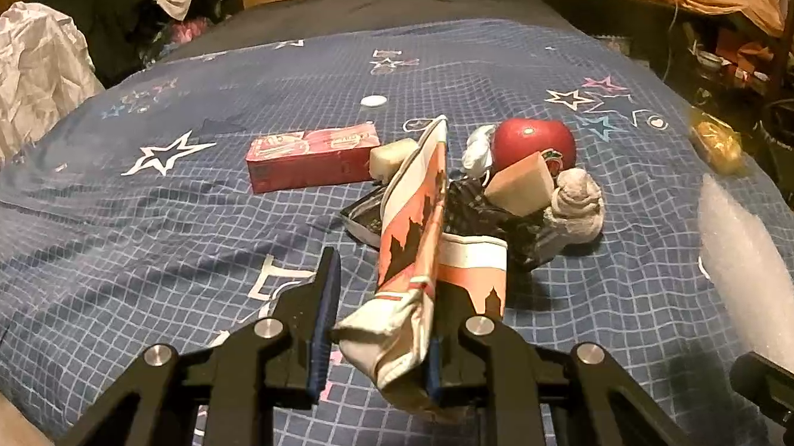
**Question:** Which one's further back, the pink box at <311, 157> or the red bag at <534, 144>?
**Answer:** pink box

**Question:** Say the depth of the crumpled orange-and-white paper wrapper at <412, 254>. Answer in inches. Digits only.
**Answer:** 3.7

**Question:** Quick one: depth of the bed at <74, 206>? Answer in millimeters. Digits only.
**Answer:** 366

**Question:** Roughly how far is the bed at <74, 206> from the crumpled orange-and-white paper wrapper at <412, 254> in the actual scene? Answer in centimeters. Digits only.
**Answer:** 49.5

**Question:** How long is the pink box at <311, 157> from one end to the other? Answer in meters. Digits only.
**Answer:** 0.120

